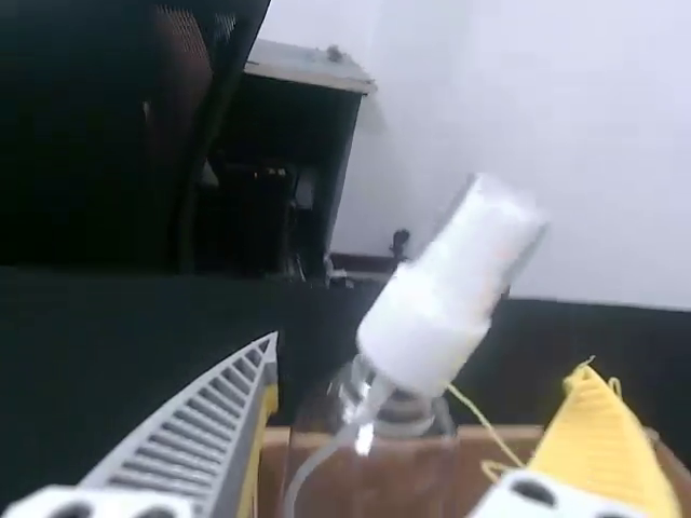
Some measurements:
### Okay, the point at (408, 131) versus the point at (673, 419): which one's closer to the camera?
The point at (673, 419)

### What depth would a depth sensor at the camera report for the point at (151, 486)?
0.078 m

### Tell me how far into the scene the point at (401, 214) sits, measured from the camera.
1.458 m

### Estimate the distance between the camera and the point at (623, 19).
0.735 m

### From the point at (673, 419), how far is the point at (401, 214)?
1.187 m

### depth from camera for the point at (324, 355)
0.276 m

